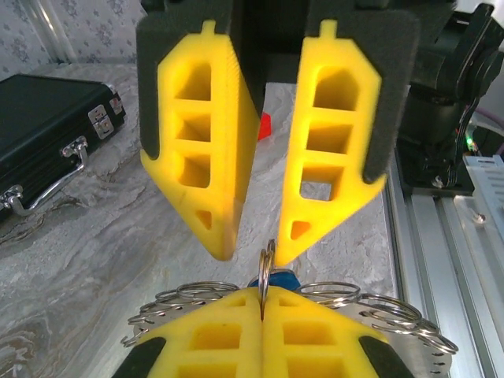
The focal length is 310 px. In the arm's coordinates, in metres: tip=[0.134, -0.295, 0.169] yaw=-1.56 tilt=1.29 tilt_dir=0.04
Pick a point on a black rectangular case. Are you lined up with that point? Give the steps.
Black rectangular case: pixel (39, 127)
Going straight down, the gripper lands: below the picture
Gap right in the picture: about -0.261 m
Gap up in the picture: about 0.261 m
Picture right, in the arm's axes = (cos(yaw), sin(yaw)) = (cos(-1.56), sin(-1.56)) = (0.011, -1.000)
Picture up, in the arm's axes = (-sin(yaw), cos(yaw)) = (1.000, 0.011)
Move = gap right * picture right + gap up * picture up = -0.261 * (0.011, -1.000) + 0.261 * (1.000, 0.011) = (0.258, 0.264) m
New position = tip + move = (0.134, -0.295) + (0.258, 0.264) = (0.392, -0.031) m
Length of the move = sqrt(0.258^2 + 0.264^2) = 0.369 m
Lined up (within 0.02 m)? 0.369 >= 0.02, so no
